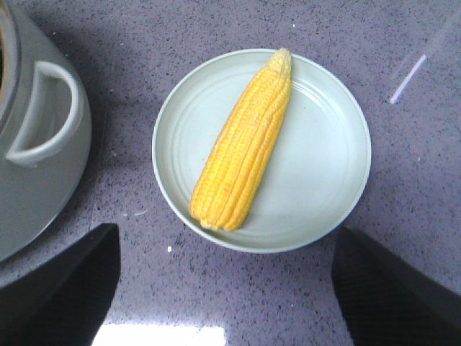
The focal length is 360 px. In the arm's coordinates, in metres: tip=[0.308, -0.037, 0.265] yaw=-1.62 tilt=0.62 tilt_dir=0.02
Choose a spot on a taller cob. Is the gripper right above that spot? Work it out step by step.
Taller cob: pixel (223, 194)
Spot straight below the gripper: (236, 254)
Error right in the image ~ -0.010 m
Error up in the image ~ 0.046 m
Image right, in the arm's axes = (cos(yaw), sin(yaw)) = (cos(-1.62), sin(-1.62)) = (-0.049, -0.999)
Image up, in the arm's axes = (-sin(yaw), cos(yaw)) = (0.999, -0.049)
Move = error right * image right + error up * image up = -0.010 * (-0.049, -0.999) + 0.046 * (0.999, -0.049) = (0.046, 0.008) m
New position = tip + move = (0.308, -0.037) + (0.046, 0.008) = (0.354, -0.029) m
Distance to move = sqrt(0.046**2 + 0.008**2) = 0.047 m
Lined up (within 0.02 m)? 0.047 >= 0.02, so no
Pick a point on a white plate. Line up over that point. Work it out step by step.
White plate: pixel (315, 176)
Spot straight below the gripper: (236, 254)
Error right in the image ~ 0.073 m
Error up in the image ~ 0.072 m
Image right, in the arm's axes = (cos(yaw), sin(yaw)) = (cos(-1.62), sin(-1.62)) = (-0.049, -0.999)
Image up, in the arm's axes = (-sin(yaw), cos(yaw)) = (0.999, -0.049)
Move = error right * image right + error up * image up = 0.073 * (-0.049, -0.999) + 0.072 * (0.999, -0.049) = (0.068, -0.076) m
New position = tip + move = (0.308, -0.037) + (0.068, -0.076) = (0.376, -0.113) m
Distance to move = sqrt(0.068**2 + (-0.076)**2) = 0.102 m
Lined up already (within 0.02 m)? 0.102 >= 0.02, so no
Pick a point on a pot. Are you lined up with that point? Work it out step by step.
Pot: pixel (45, 120)
Spot straight below the gripper: (236, 254)
Error right in the image ~ -0.131 m
Error up in the image ~ 0.088 m
Image right, in the arm's axes = (cos(yaw), sin(yaw)) = (cos(-1.62), sin(-1.62)) = (-0.049, -0.999)
Image up, in the arm's axes = (-sin(yaw), cos(yaw)) = (0.999, -0.049)
Move = error right * image right + error up * image up = -0.131 * (-0.049, -0.999) + 0.088 * (0.999, -0.049) = (0.094, 0.127) m
New position = tip + move = (0.308, -0.037) + (0.094, 0.127) = (0.402, 0.090) m
Distance to move = sqrt(0.094**2 + 0.127**2) = 0.158 m
Lined up (within 0.02 m)? 0.158 >= 0.02, so no
